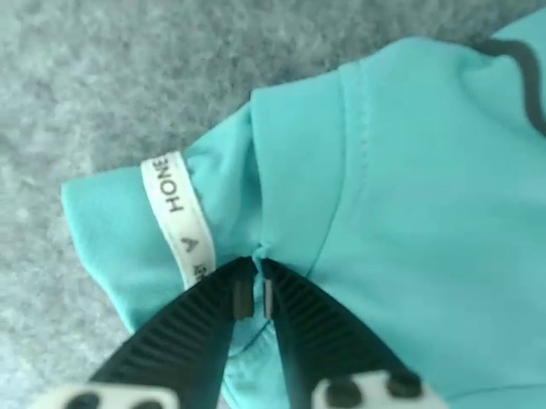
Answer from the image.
Operator: The white neck label at (180,217): how wide?
Robot: 1.1 centimeters.
Operator: How far from the camera would you say the white neck label at (180,217) is?
Robot: 9.8 centimeters.
Operator: how long is the white neck label at (180,217) actually, not in the image
Robot: 3.6 centimeters.
